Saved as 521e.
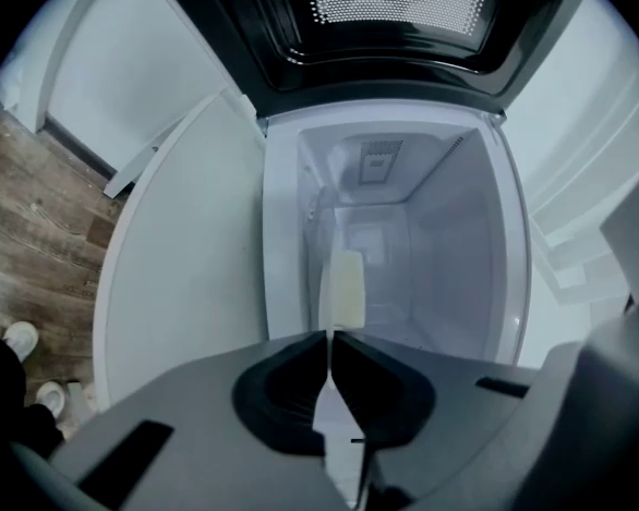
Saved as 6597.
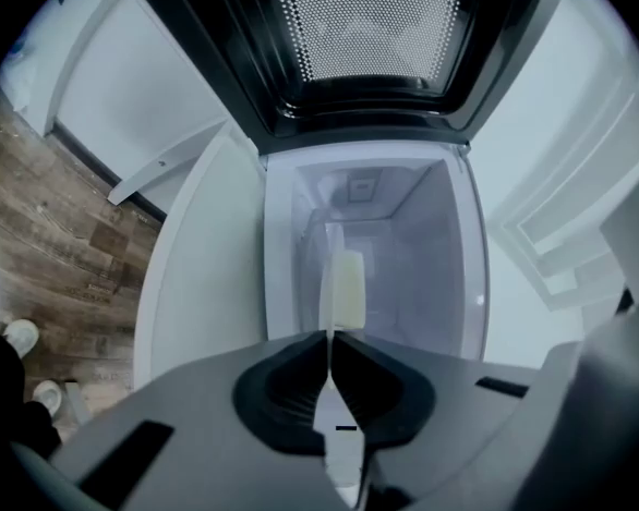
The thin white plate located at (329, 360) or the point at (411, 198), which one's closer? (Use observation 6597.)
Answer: The thin white plate located at (329, 360)
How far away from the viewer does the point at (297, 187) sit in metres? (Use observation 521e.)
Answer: About 0.122 metres
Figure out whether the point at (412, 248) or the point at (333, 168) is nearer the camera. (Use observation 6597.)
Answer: The point at (333, 168)
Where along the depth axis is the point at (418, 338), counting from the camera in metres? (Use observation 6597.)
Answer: About 0.230 metres
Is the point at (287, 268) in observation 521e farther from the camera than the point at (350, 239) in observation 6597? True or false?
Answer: False
